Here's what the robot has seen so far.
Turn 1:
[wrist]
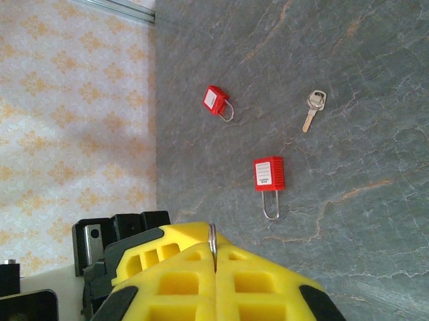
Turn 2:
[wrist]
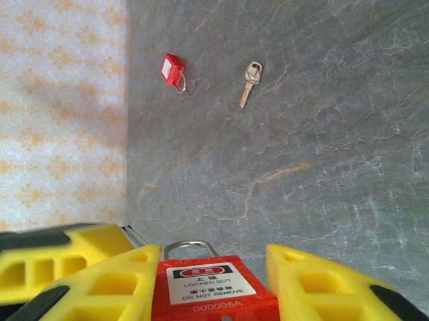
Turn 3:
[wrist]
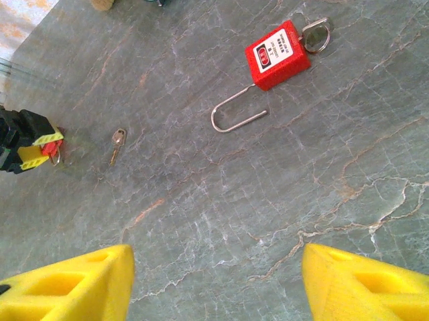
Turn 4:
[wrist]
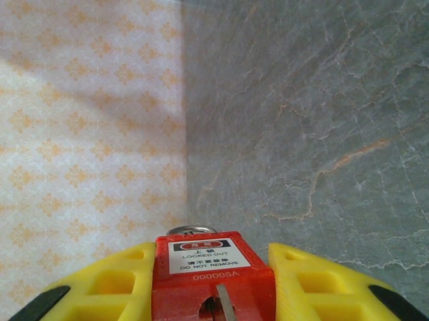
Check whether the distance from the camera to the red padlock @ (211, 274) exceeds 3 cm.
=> yes
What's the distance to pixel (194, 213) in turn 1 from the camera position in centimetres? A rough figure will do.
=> 55
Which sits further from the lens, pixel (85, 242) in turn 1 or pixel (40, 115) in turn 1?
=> pixel (40, 115) in turn 1
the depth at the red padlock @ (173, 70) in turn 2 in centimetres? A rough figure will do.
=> 42
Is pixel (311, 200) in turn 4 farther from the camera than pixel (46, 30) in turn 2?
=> no
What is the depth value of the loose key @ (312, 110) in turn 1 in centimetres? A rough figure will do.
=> 32
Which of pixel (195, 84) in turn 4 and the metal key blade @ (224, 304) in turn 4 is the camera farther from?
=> pixel (195, 84) in turn 4
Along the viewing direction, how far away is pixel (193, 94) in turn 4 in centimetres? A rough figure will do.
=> 64
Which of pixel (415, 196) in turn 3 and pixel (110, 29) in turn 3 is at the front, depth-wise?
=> pixel (415, 196) in turn 3
